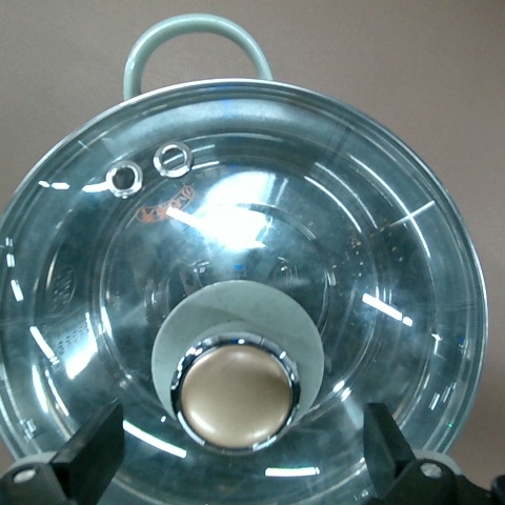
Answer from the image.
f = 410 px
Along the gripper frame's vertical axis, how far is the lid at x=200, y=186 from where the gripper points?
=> Up by 9.4 cm
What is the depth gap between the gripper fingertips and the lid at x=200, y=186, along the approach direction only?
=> 5.2 cm
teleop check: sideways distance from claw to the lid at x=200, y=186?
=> Left by 2.5 cm
